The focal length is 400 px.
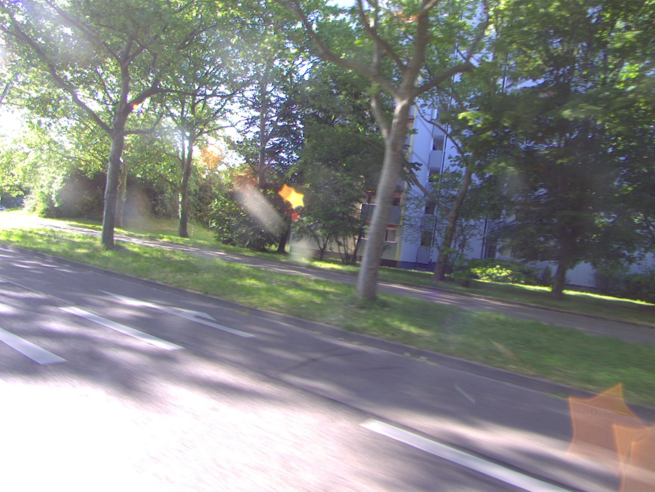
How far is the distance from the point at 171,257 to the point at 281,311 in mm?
9063

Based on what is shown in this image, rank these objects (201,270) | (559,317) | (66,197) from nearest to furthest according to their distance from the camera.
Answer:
(559,317)
(201,270)
(66,197)

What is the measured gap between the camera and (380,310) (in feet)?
30.2

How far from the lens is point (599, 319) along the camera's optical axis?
12.1 metres

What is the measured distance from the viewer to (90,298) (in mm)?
8568

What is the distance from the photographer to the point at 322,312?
8587 mm

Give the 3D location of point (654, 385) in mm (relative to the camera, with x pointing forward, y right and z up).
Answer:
(5664, 4829, -1970)

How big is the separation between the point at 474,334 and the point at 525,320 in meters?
3.50

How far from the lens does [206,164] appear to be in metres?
36.5

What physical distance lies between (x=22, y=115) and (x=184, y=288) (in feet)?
102

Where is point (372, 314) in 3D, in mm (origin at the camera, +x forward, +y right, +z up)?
(8863, 1001, -1452)

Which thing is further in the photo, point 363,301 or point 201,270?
point 201,270

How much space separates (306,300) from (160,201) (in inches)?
1599

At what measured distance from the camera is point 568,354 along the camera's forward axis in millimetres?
6979

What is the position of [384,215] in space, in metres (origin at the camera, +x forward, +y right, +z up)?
(9.17, 1.31, 0.66)

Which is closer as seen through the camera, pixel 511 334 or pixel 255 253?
pixel 511 334

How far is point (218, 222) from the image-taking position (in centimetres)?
2813

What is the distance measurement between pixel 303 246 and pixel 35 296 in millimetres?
28606

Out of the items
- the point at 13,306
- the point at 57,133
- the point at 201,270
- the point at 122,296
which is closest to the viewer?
the point at 13,306

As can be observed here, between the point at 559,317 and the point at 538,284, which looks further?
the point at 538,284

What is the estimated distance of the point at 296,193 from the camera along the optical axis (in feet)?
75.5

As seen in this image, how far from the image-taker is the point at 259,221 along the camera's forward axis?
24.2 meters

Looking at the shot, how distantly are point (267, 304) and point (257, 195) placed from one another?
16.4m
